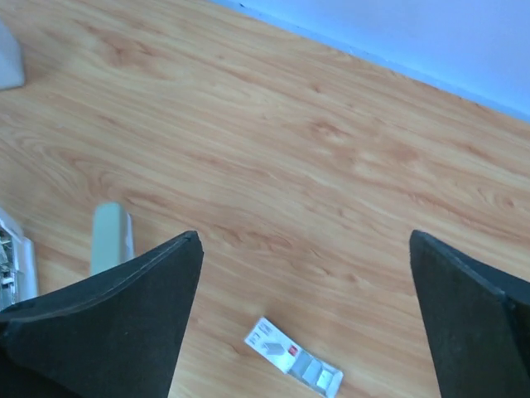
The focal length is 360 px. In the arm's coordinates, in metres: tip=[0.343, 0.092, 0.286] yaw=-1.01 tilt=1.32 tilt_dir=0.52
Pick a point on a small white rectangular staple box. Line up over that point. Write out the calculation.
Small white rectangular staple box: pixel (297, 364)
Spot straight below the gripper: (267, 318)
Error right in the image ≈ 0.031 m
Error up in the image ≈ -0.046 m
Image right, in the arm's axes = (cos(yaw), sin(yaw)) = (cos(-1.01), sin(-1.01)) = (0.532, -0.847)
Image up, in the arm's axes = (-sin(yaw), cos(yaw)) = (0.847, 0.532)
Move = error right × image right + error up × image up = 0.031 × (0.532, -0.847) + (-0.046) × (0.847, 0.532) = (-0.022, -0.051) m
Goal = tip + move = (0.343, 0.092) + (-0.022, -0.051) = (0.321, 0.041) m
Length of the move = √((-0.022)² + (-0.051)²) = 0.056 m
Lined up before the move (within 0.02 m)? 0.056 ≥ 0.02, so no
